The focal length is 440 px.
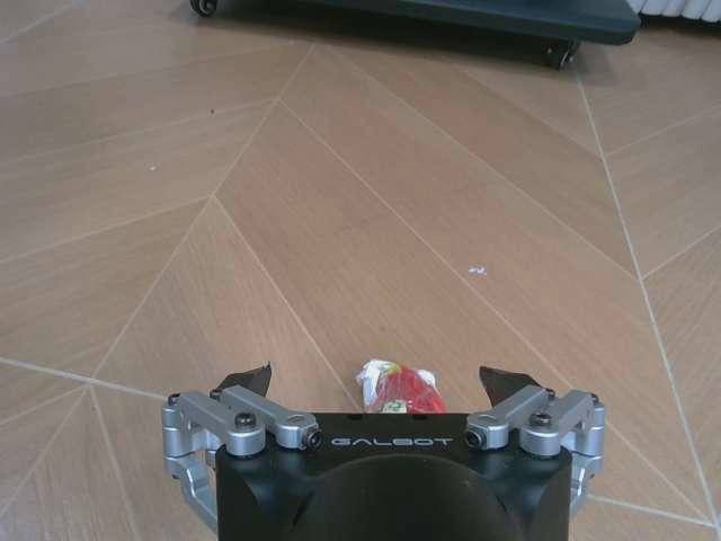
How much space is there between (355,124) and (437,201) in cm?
15.8

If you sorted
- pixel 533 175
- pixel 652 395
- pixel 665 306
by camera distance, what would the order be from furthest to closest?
pixel 533 175 → pixel 665 306 → pixel 652 395

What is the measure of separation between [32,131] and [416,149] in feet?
1.381

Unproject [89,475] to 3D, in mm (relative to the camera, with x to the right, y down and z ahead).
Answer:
(-158, 120, 261)

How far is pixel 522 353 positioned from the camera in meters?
0.341

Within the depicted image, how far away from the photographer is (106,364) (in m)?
0.307

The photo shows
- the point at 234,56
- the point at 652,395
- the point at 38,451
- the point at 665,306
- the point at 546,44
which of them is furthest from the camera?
the point at 546,44

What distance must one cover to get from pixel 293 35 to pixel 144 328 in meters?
0.548

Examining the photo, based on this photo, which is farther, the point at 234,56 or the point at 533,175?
the point at 234,56

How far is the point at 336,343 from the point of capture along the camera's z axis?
1.088 feet

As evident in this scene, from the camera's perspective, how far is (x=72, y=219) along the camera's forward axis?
0.393m

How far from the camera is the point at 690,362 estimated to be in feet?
1.135

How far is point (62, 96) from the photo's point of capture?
1.724ft

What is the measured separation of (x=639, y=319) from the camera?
36.9cm

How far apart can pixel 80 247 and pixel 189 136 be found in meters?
0.180

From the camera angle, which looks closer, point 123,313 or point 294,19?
point 123,313

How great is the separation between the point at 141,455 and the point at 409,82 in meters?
0.555

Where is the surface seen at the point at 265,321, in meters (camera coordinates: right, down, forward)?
(-0.069, 0.036, 0.339)

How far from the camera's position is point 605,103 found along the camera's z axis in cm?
62.5

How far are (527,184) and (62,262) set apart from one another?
0.455 metres

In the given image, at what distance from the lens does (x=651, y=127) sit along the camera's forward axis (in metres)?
0.589

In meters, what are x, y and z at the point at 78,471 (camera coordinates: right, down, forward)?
(-0.165, 0.118, 0.262)

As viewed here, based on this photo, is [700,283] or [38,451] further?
[700,283]
